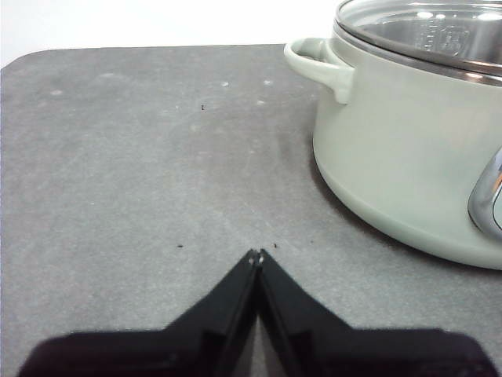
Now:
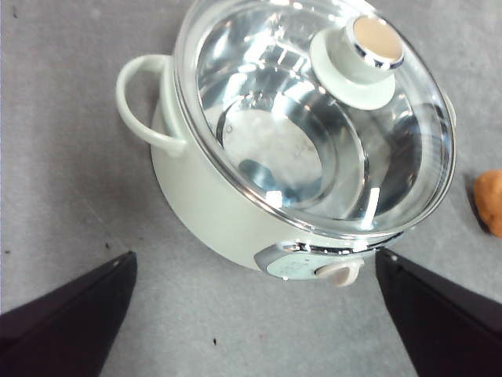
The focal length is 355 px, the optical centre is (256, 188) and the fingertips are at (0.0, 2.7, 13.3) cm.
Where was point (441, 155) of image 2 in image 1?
out of view
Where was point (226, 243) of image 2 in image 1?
[416, 203]
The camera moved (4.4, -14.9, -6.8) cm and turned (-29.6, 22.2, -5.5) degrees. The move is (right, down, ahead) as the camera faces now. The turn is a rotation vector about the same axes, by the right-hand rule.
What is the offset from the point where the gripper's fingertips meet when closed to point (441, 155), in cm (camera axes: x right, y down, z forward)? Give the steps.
In image 1: out of view, so can't triangulate
Estimated depth ≈ 29.9 cm
Right of the camera ≈ 15.4 cm
Down from the camera ≈ -2.8 cm
Offset = (right, down, depth) - fingertips = (15.4, -2.8, 29.9) - (0.0, 2.7, 13.3) = (15.4, -5.5, 16.6) cm
Between the fingers? no
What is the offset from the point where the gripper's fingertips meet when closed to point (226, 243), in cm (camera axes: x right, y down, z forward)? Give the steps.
In image 1: (416, 203)
Lens distortion: small
Without the rotation = (416, 203) rotated by (29.6, -22.2, 5.5) degrees = (282, 21)
Parallax in y = 21 - 243 = -222 px
Pixels from centre = 21 - 188 = -167 px
Depth = (focal length × move down - pixels from centre × move ahead) / parallax = (355 × (-14.9) - (-167) × (-6.8)) / (-222) = (-5289.5 - 1135.6) / (-222) = -6425.1 / (-222) = 28.9 cm
Right of the camera = (x - centre x) × depth / focal length = (226 - 256) × 28.9 / 355 = -2.4 cm
Down from the camera = (y - centre y) × depth / focal length = (243 - 188) × 28.9 / 355 = 4.5 cm
Offset = (right, down, depth) - fingertips = (-2.4, 4.5, 28.9) - (0.0, 2.7, 13.3) = (-2.4, 1.8, 15.6) cm
Between the fingers? no
